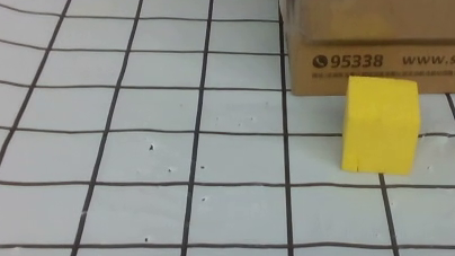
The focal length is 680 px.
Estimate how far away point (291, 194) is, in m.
0.342
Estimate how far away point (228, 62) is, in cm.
42.9
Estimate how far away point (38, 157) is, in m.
0.359
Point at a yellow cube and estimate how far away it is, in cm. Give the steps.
Position in the image: (381, 124)
Edges: (378, 172), (384, 78)
Size in the image = sqrt((384 - 378)^2 + (172 - 78)^2) = 94 px
Physical size ≈ 5.0 cm
Distance = focal length * physical size / size in the image = 680 * 5.0 / 94 = 36.2 cm
